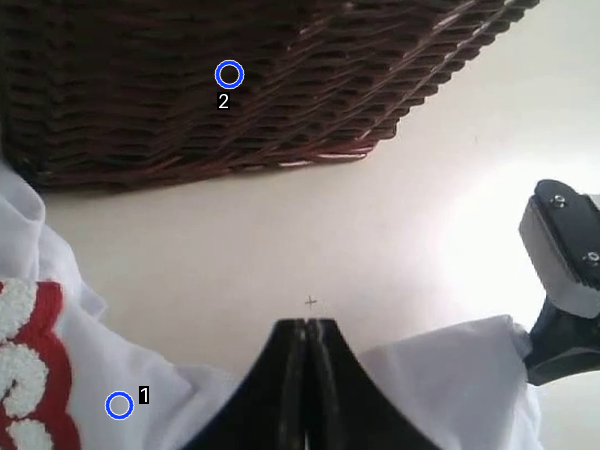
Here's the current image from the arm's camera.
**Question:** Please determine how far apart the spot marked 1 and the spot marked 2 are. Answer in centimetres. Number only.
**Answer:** 16.4

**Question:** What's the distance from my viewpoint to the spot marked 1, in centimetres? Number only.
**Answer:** 26.3

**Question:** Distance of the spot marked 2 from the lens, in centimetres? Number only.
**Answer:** 24.2

